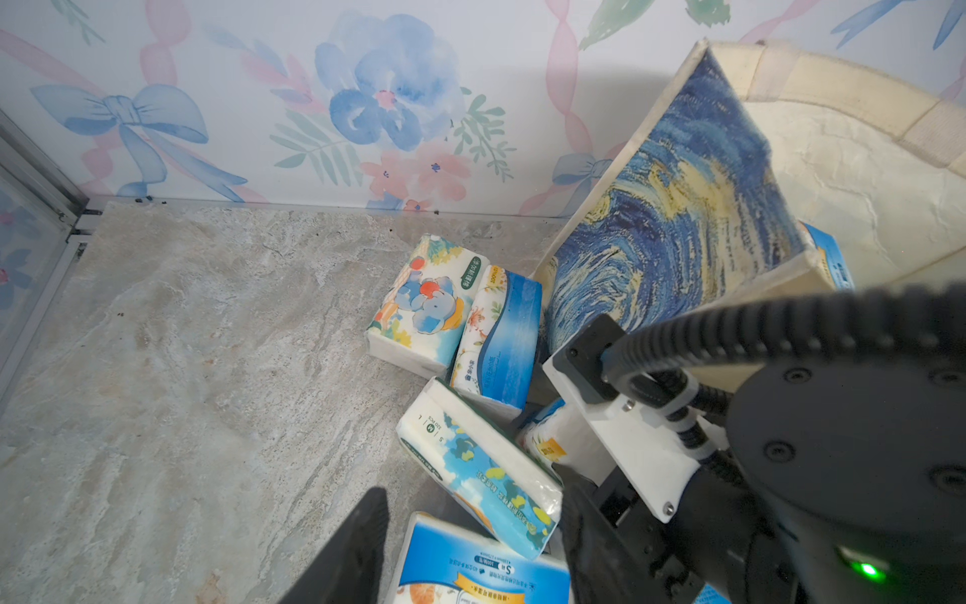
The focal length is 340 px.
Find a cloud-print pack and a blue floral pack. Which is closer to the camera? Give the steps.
Cloud-print pack: at (480, 470), depth: about 26.4 cm
Blue floral pack: at (502, 333), depth: about 32.4 cm
Comparison: 26.4 < 32.4
Closer: cloud-print pack
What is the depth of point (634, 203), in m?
0.263
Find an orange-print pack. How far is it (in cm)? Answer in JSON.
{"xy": [480, 571], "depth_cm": 25.2}
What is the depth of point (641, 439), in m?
0.155
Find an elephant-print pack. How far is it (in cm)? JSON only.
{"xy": [423, 304], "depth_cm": 35.4}
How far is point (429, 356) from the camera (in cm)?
33.4
